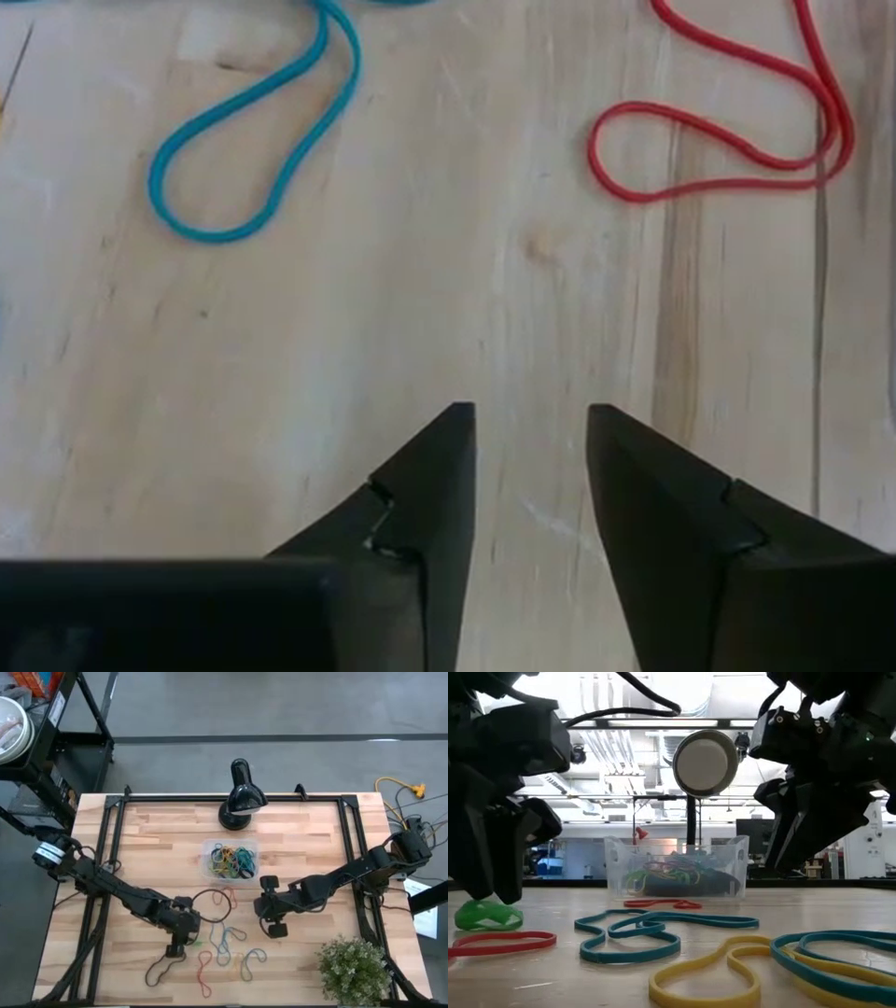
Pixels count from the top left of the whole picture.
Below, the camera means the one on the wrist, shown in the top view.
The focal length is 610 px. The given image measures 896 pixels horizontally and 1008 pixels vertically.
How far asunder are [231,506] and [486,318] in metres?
0.072

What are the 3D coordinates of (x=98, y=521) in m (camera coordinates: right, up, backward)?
(-0.075, -0.040, -0.135)

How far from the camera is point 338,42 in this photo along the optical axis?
161 millimetres

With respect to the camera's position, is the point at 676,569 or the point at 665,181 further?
the point at 665,181

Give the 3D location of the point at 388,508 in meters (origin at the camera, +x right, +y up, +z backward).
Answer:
(-0.006, -0.019, -0.067)

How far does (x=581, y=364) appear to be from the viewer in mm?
148

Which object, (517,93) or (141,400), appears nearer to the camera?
(141,400)

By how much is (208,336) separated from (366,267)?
0.130 ft

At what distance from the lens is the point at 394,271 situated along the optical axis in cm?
15.0

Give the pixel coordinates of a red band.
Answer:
(717, 133)

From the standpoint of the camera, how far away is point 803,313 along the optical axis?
0.509ft

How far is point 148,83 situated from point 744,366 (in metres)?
0.166

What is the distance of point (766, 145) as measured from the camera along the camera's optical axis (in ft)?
0.537

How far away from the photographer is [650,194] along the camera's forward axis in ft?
0.518

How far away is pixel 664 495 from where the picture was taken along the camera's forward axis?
74 mm

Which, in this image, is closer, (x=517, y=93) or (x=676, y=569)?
(x=676, y=569)

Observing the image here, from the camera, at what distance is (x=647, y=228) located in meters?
0.156
